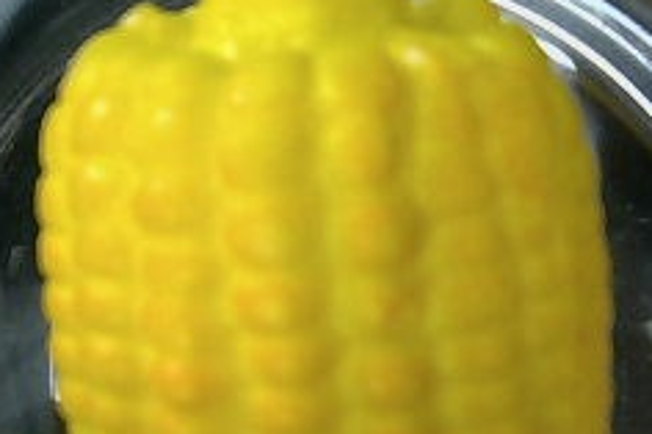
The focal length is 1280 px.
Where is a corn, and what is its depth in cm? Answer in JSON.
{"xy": [327, 286], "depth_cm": 10.8}
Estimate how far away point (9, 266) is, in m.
0.310
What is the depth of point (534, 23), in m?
0.225
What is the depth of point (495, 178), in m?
0.111
